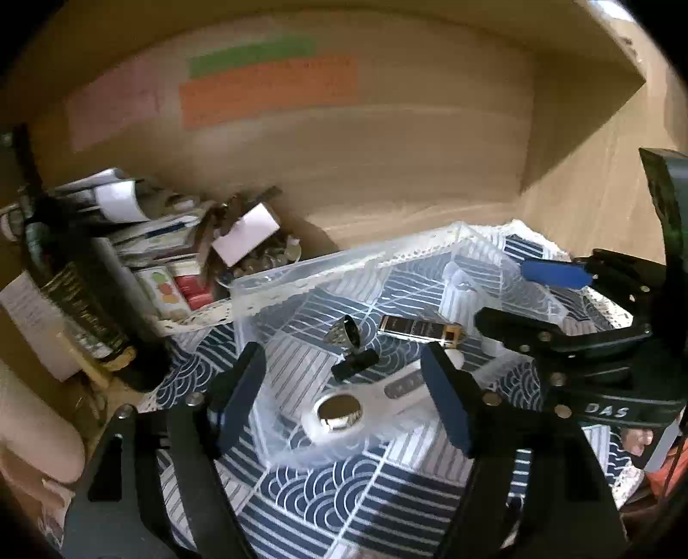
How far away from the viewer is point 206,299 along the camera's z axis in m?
0.255

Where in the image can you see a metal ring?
[344, 333]

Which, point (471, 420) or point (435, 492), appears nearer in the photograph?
point (471, 420)

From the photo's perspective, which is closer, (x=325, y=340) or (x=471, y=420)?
(x=471, y=420)

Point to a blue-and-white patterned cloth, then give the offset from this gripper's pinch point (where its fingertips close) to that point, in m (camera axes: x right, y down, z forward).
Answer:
(344,494), offset (0.001, 0.120, 0.013)

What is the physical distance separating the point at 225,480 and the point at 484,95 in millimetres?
531

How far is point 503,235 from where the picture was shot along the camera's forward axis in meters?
0.366

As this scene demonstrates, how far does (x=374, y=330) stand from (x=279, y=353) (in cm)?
9.6

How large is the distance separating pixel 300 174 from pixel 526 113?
38.5cm

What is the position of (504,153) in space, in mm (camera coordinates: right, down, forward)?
(266, -206, 341)

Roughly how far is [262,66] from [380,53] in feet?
0.443

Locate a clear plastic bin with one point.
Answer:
(275, 280)

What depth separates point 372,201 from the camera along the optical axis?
353 mm

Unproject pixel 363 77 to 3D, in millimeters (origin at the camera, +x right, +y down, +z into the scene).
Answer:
(23, -233, 241)

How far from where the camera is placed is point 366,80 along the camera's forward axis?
0.244 metres

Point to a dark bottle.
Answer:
(64, 275)

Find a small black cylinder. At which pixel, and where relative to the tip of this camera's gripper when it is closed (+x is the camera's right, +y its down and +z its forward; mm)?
(357,362), offset (13, 40, 95)

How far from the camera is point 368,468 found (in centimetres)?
15.8

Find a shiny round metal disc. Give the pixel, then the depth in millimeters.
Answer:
(339, 413), 162 millimeters

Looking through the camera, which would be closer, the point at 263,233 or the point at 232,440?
the point at 232,440

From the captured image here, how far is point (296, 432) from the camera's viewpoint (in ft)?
0.601

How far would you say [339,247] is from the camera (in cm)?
38.5

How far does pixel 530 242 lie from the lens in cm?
34.0
